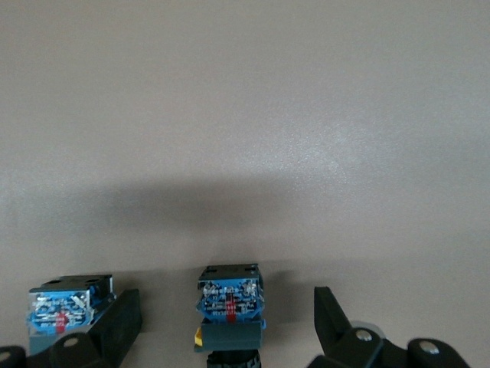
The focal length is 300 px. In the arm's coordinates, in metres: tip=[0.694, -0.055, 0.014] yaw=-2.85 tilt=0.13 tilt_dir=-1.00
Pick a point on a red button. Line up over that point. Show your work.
Red button: pixel (229, 300)
Going straight down, the gripper lands at: (227, 293)
Gap right in the picture: about 0.002 m
Gap up in the picture: about -0.003 m
Picture right, in the arm's axes = (cos(yaw), sin(yaw)) = (cos(-2.85), sin(-2.85)) = (-0.958, -0.287)
Picture up, in the arm's axes = (-sin(yaw), cos(yaw)) = (0.287, -0.958)
Move = gap right * picture right + gap up * picture up = 0.002 * (-0.958, -0.287) + (-0.003) * (0.287, -0.958) = (-0.003, 0.002) m
Goal = tip + move = (0.694, -0.055) + (-0.003, 0.002) = (0.691, -0.053) m
Length of the move = sqrt((-0.003)^2 + 0.002^2) = 0.004 m
Lined up already (within 0.02 m)? 0.004 < 0.02, so yes
